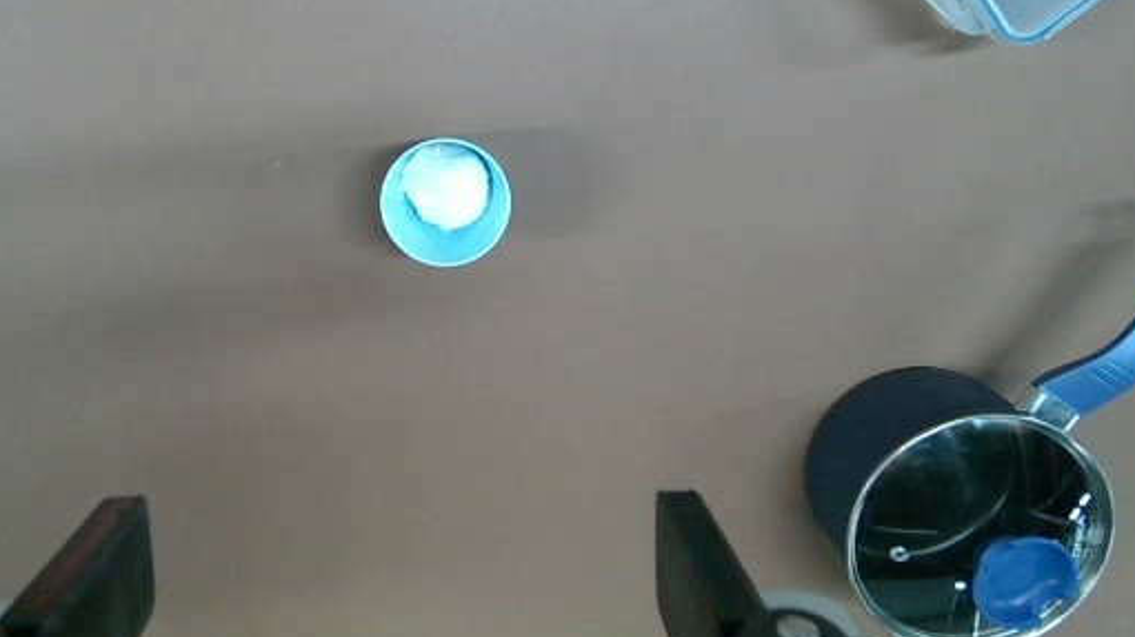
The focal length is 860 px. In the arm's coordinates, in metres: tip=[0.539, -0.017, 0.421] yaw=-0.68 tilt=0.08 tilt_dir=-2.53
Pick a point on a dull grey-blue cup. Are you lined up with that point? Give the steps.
Dull grey-blue cup: at (443, 205)
Where the gripper would land: (454, 161)
Error right in the picture: about -0.008 m
Error up in the picture: about -0.028 m
Picture right, in the arm's axes = (cos(yaw), sin(yaw)) = (cos(-0.68), sin(-0.68)) = (0.778, -0.629)
Picture up, in the arm's axes = (-sin(yaw), cos(yaw)) = (0.629, 0.778)
Move = error right * picture right + error up * picture up = -0.008 * (0.778, -0.629) + (-0.028) * (0.629, 0.778) = (-0.024, -0.017) m
Target = tip + move = (0.539, -0.017) + (-0.024, -0.017) = (0.515, -0.034) m
Length of the move = sqrt((-0.024)^2 + (-0.017)^2) = 0.029 m
Lined up (within 0.02 m)? 0.029 >= 0.02, so no
